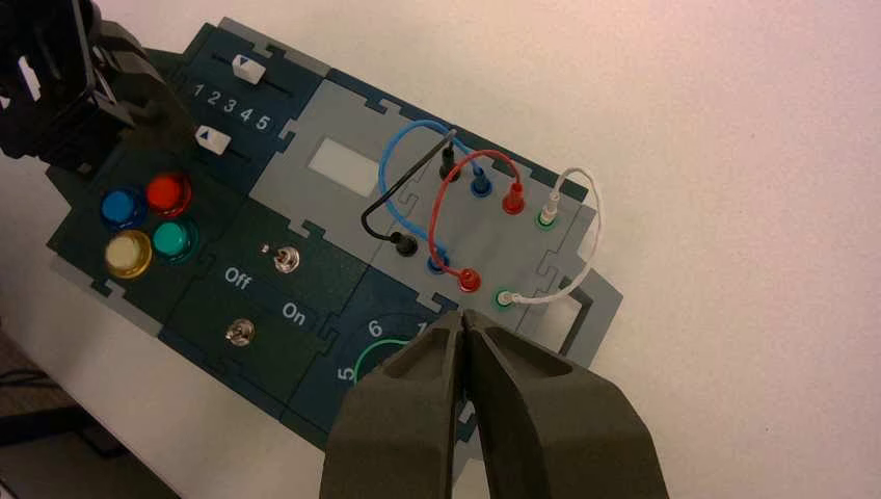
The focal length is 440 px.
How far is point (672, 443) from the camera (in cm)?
31.9
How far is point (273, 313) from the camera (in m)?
0.279
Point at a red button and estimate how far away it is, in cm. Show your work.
Location: (169, 192)
Endpoints: (147, 195), (191, 195)
Apparent span = 191 − 147 = 44 px
Physical span ≈ 2.8 cm
Depth = focal length × physical span ÷ apparent span = 440 × 2.8 ÷ 44 = 28.0 cm
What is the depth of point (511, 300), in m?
0.261
